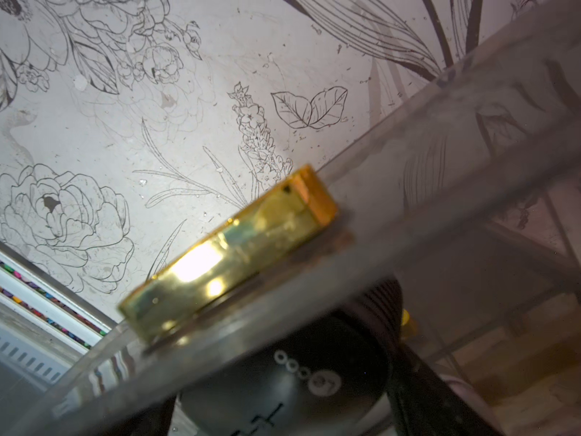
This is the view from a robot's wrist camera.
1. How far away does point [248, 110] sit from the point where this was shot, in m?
approximately 0.21 m
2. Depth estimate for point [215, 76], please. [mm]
approximately 203 mm
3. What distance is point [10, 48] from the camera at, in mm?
approximately 185 mm
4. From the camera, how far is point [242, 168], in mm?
approximately 232 mm
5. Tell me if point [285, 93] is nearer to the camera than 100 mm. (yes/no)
no
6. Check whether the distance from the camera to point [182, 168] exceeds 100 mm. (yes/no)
yes
